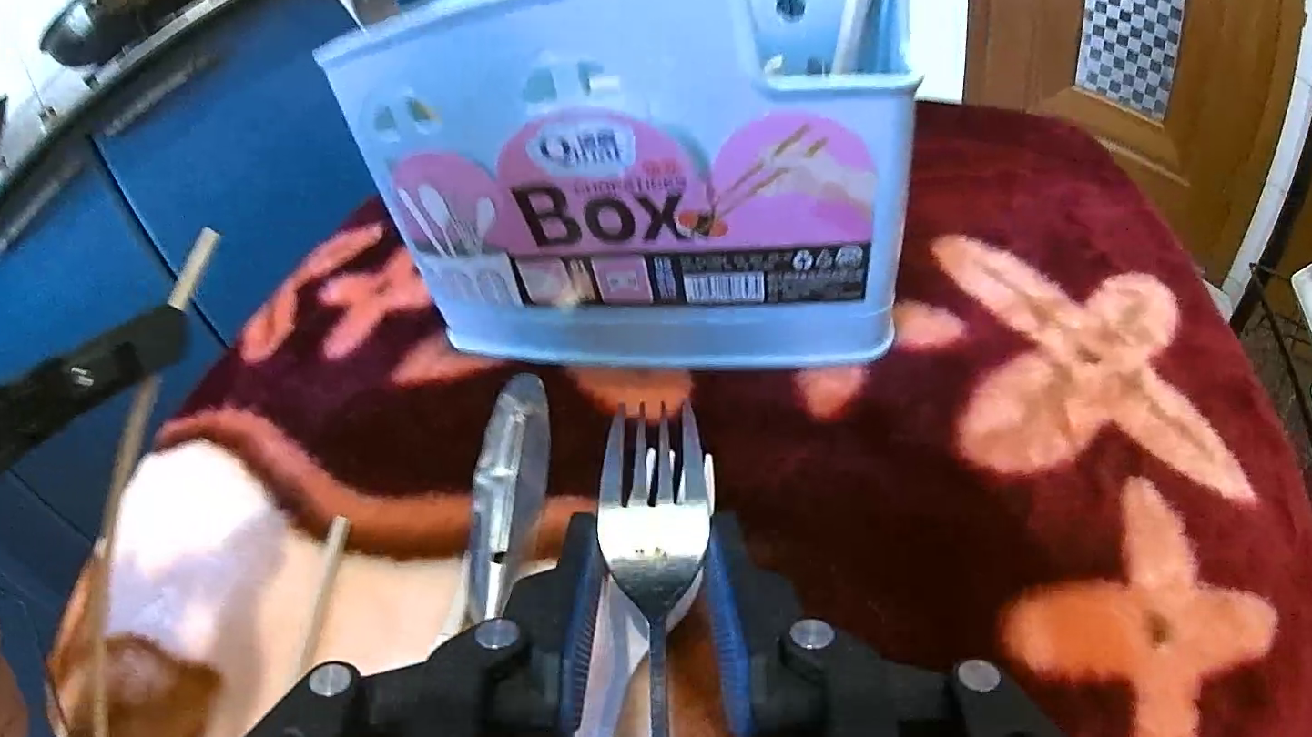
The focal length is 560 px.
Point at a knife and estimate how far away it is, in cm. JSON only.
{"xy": [506, 495], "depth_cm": 16.7}
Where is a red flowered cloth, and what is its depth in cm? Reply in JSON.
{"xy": [1056, 485], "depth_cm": 14.2}
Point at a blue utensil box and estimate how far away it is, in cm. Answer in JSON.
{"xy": [647, 184], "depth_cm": 15.3}
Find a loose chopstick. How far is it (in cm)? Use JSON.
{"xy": [327, 579], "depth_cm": 15.9}
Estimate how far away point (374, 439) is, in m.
0.202
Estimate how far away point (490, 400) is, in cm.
20.8
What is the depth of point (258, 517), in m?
0.181
